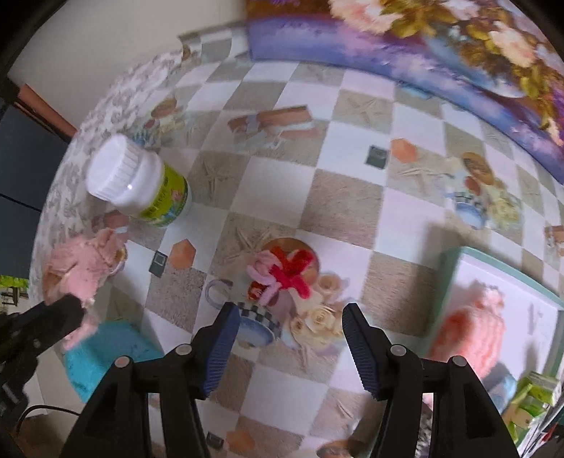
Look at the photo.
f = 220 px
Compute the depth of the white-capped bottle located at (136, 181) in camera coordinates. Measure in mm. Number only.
138
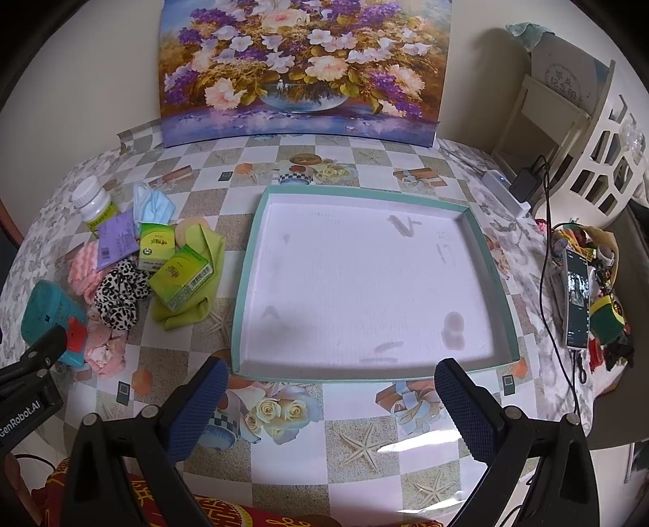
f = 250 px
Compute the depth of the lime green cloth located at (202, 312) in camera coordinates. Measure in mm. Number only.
234
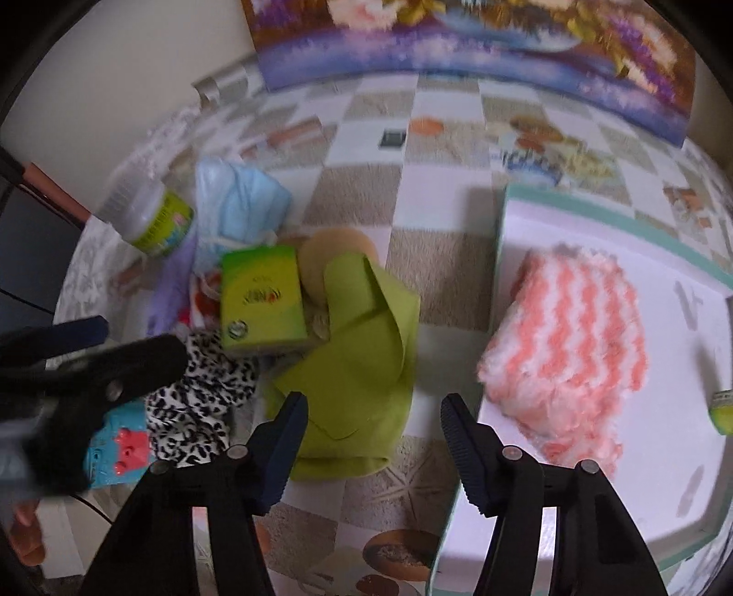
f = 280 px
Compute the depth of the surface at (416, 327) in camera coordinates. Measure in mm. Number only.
147
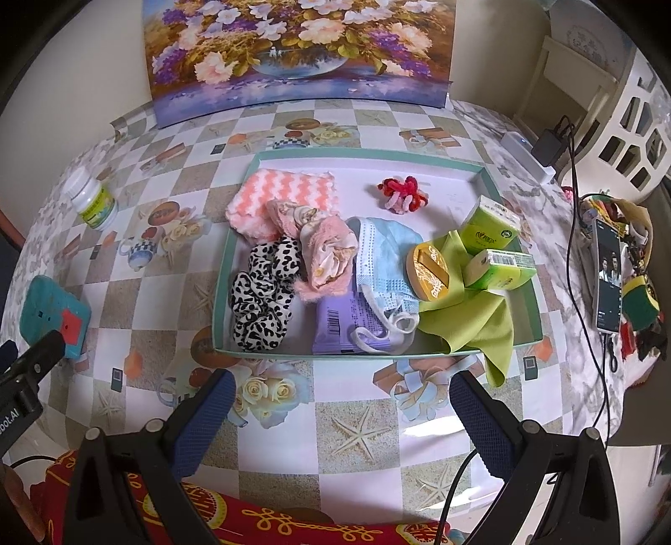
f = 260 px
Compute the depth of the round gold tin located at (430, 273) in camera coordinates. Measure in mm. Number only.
204
